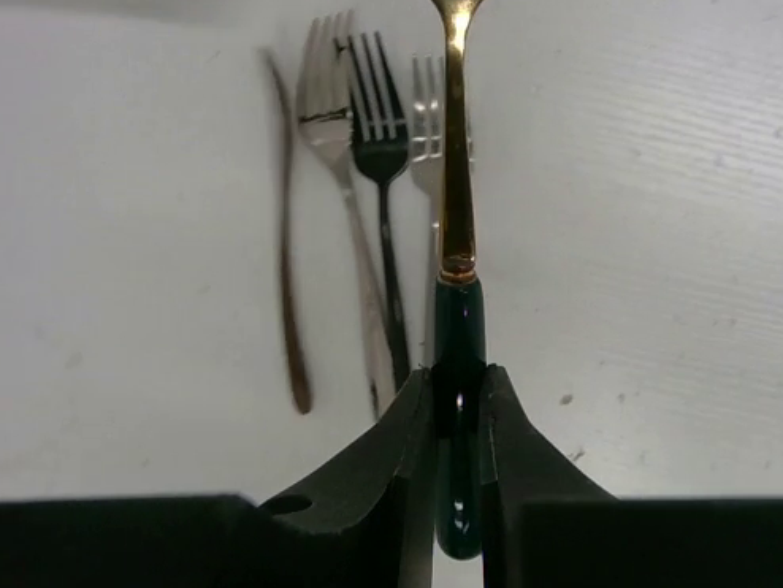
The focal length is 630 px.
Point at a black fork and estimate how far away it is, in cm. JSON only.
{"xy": [381, 145], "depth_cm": 27.1}
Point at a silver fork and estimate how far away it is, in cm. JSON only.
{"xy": [320, 94], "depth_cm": 27.6}
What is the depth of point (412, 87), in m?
0.266
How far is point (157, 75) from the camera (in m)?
0.288
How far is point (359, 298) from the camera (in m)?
0.288
